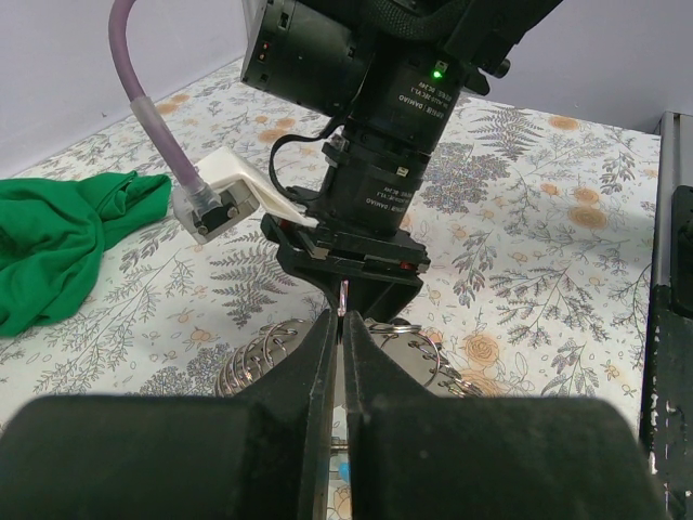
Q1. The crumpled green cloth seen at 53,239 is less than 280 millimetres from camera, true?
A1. Nope

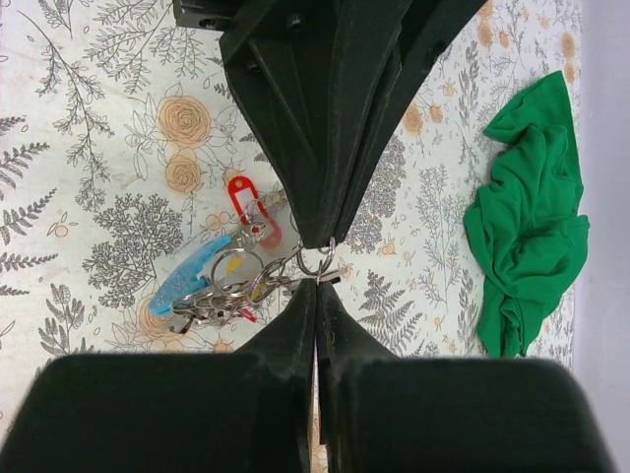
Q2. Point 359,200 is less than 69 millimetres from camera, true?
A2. Nope

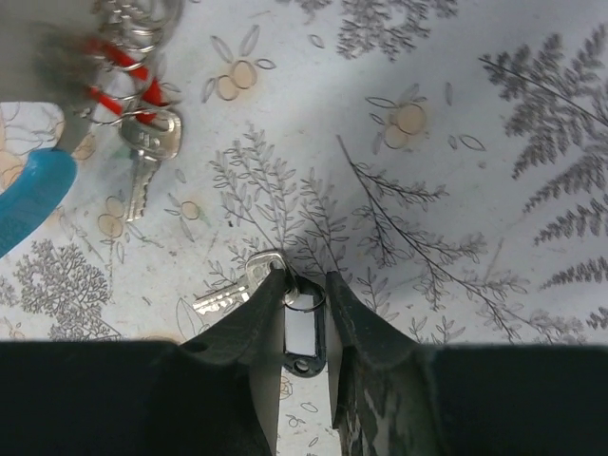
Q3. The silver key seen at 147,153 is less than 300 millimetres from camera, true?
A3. Yep

